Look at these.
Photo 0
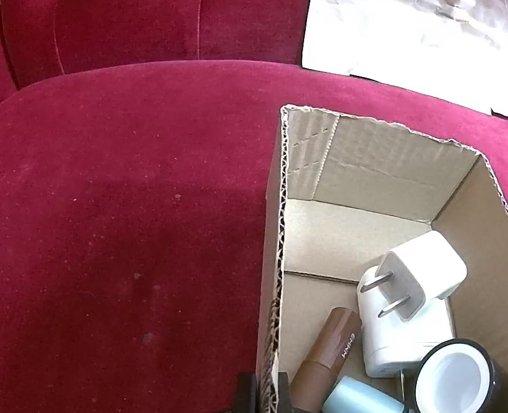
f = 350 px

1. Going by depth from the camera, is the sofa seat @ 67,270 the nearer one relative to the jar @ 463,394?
No.
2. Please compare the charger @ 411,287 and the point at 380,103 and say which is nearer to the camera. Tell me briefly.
It looks like the charger @ 411,287 is nearer.
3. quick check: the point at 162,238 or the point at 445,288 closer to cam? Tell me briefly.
The point at 445,288 is closer.
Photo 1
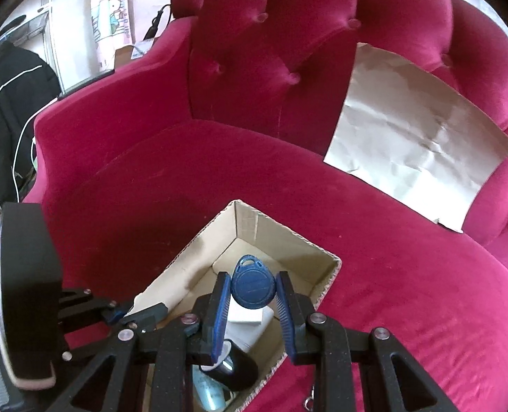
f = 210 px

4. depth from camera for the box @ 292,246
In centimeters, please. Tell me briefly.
Roughly 20.2cm from the viewpoint.
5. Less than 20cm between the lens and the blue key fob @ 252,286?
Yes.
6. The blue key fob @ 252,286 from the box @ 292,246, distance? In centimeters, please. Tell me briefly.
My estimate is 10.7cm.
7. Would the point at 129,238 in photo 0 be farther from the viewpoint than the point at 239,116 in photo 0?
No.
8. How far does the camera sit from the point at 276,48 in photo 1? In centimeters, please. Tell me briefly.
Looks like 33.9cm.
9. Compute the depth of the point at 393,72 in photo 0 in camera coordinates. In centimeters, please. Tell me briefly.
The depth is 37.0cm.
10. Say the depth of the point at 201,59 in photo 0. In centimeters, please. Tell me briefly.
40.4cm from the camera.
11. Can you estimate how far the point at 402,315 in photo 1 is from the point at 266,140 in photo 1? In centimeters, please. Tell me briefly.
Looks like 38.8cm.
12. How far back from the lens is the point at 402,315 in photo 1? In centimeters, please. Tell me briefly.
18.8cm, roughly.
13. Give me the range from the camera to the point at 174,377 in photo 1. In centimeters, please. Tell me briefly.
Around 4.1cm.
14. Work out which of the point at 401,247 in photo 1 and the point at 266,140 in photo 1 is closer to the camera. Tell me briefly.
It looks like the point at 401,247 in photo 1 is nearer.
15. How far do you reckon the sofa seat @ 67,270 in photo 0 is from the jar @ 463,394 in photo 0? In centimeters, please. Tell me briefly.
About 20.8cm, straight-line.
